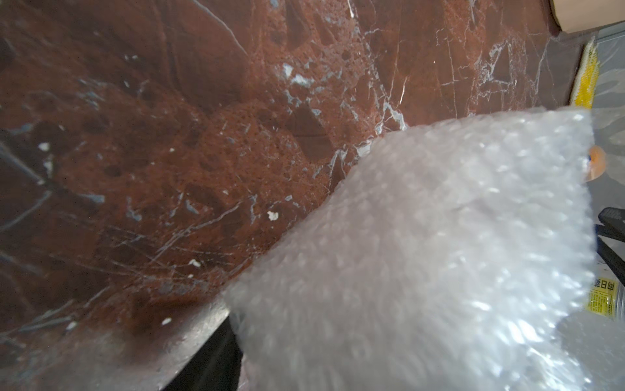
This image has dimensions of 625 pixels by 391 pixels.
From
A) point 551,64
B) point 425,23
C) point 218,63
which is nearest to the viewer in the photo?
point 218,63

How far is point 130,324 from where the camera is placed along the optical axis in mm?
90

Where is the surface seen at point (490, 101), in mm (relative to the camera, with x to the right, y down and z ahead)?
(192, -92, 233)

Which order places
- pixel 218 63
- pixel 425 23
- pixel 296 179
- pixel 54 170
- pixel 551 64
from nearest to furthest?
1. pixel 54 170
2. pixel 218 63
3. pixel 296 179
4. pixel 425 23
5. pixel 551 64

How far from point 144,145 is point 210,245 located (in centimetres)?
4.8

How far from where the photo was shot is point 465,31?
0.653 ft

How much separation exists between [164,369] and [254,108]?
12.0cm

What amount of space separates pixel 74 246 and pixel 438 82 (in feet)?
0.803

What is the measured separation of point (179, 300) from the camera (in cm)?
9.9

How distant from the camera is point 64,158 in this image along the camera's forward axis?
0.253ft

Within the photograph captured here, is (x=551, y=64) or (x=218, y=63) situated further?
(x=551, y=64)

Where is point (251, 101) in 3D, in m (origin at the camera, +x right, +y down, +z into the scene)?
(-0.029, -0.043, 0.108)

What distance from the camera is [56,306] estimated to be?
79 mm

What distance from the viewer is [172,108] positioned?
0.302ft

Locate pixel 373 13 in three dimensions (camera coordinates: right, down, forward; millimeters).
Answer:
(41, -110, 143)

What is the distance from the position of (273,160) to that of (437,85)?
0.159 m

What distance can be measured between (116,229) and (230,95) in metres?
0.070

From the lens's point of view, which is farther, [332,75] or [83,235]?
[332,75]

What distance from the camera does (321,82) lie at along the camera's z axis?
5.01 inches

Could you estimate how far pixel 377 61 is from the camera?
0.484ft

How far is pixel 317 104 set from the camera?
12.7cm

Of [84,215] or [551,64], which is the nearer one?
[84,215]

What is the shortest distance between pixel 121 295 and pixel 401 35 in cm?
21.5
